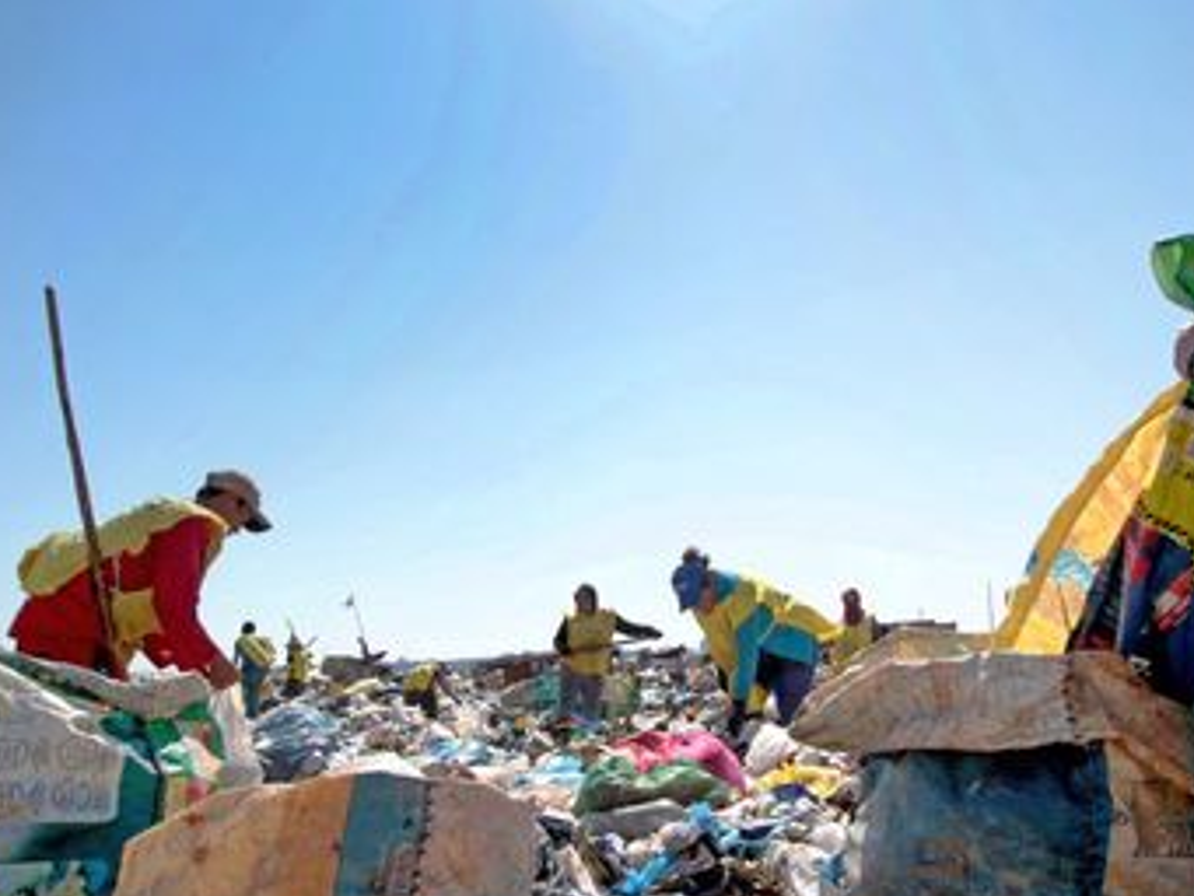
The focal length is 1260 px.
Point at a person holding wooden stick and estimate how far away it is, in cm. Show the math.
Location: (138, 582)
Opposite edges: (19, 649), (264, 512)
Size in the image = √((264 − 19)² + (649 − 512)²) = 281 px
Actual size ≈ 77.9 cm
Distance from the camera = focal length × actual size ÷ size in the image = 1260 × 77.9 ÷ 281 = 349.3 cm
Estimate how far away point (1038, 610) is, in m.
2.54
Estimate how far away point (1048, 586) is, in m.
2.56
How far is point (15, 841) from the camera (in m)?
1.90
